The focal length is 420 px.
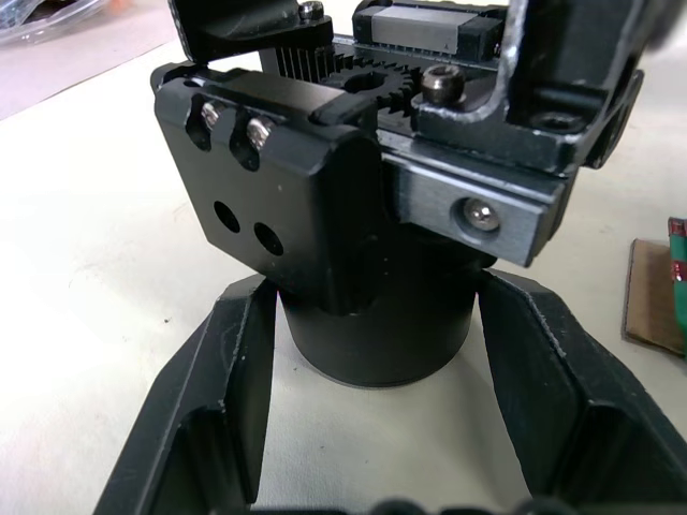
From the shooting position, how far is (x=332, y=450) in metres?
0.093

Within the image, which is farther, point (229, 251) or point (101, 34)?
point (101, 34)

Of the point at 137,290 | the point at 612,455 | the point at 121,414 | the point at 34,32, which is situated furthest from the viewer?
the point at 34,32

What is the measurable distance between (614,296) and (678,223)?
2.9cm

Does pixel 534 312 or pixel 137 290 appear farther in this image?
pixel 137 290

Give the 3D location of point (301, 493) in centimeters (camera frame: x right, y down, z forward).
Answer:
(-0.9, 4.9, 8.7)

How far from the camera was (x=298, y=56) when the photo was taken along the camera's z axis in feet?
0.274

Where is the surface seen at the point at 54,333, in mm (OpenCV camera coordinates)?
(-87, 23, 124)

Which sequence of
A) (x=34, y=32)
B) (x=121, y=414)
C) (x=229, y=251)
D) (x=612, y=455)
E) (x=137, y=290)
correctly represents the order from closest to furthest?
(x=612, y=455) → (x=229, y=251) → (x=121, y=414) → (x=137, y=290) → (x=34, y=32)

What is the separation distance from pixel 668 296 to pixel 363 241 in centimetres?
10.0

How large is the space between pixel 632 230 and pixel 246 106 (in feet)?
0.441

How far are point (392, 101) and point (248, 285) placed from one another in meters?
0.043

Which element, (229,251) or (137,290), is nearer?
(229,251)

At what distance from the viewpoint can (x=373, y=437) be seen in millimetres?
94

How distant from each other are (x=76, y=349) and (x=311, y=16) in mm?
108

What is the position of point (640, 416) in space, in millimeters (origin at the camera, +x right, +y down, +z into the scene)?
(40, 22, 56)

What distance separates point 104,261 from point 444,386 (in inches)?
4.75

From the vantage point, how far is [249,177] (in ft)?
0.206

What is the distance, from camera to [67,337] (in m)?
0.122

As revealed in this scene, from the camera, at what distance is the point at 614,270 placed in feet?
0.413

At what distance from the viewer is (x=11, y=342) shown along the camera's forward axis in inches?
4.85

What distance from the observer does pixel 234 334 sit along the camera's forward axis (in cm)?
6.8

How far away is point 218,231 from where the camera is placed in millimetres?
78
